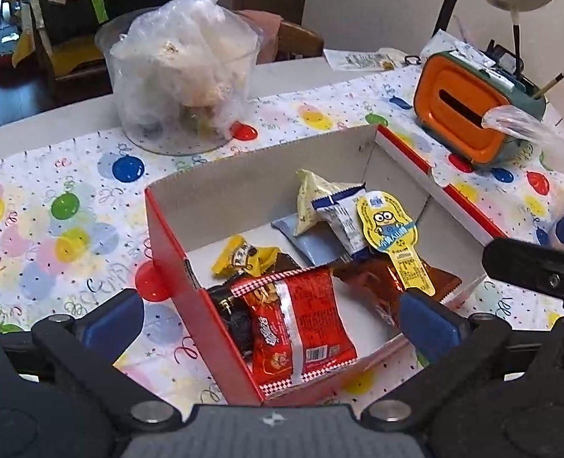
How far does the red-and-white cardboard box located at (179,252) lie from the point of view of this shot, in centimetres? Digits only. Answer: 29.2
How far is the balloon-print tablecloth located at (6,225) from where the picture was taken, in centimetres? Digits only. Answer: 40.2
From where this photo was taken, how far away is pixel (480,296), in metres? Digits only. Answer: 0.432
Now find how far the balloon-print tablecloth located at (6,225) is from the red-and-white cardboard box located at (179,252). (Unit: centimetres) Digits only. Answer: 27.4
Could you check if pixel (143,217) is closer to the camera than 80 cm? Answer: Yes
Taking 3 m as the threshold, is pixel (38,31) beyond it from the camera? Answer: No
